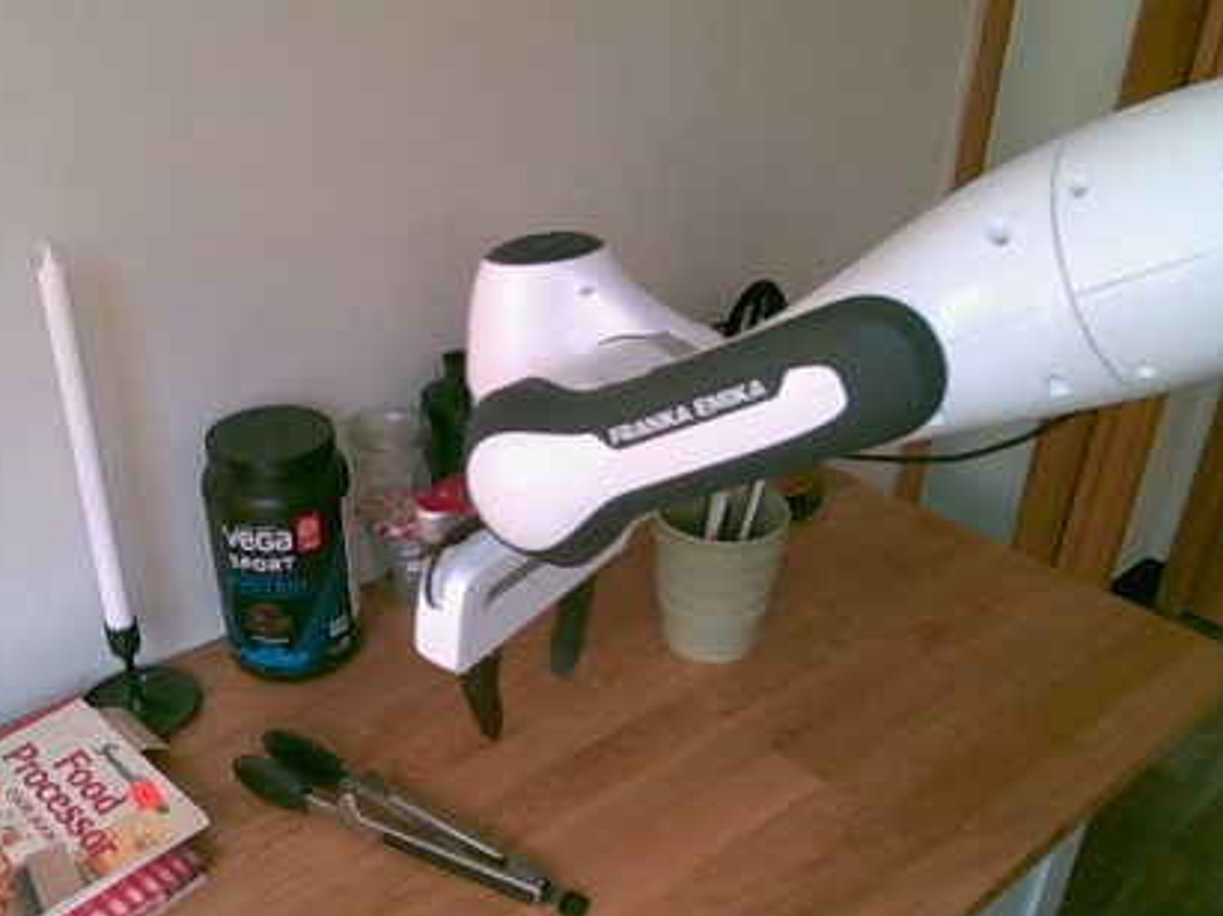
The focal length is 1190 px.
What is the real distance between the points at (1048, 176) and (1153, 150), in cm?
3.6
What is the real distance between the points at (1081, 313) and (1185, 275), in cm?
3.6
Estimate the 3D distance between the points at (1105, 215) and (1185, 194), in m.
0.03
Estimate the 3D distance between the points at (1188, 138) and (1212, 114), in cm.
1.0
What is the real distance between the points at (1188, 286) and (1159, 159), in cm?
4.5
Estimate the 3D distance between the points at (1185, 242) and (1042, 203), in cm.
5.1
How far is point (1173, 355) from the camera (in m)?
0.44
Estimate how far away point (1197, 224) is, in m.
0.40
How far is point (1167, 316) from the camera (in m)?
0.42
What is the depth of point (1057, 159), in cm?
44.1
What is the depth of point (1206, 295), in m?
0.41
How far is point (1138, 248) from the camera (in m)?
0.42
